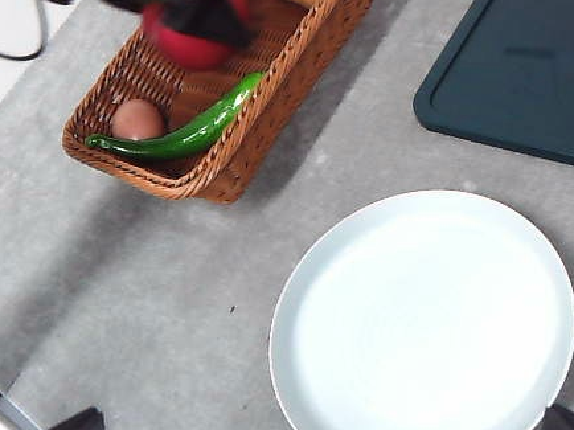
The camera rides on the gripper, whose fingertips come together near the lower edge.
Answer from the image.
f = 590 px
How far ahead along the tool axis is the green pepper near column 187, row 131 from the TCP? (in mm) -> 406
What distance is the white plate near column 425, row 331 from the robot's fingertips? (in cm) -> 24.8
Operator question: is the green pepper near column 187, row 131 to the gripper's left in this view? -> Yes
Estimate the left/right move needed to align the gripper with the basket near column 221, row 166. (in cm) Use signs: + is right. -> -7.3
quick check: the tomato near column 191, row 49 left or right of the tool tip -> left
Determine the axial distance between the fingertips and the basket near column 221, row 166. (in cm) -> 32.6
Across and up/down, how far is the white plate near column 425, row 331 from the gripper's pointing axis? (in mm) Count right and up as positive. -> [62, -87]
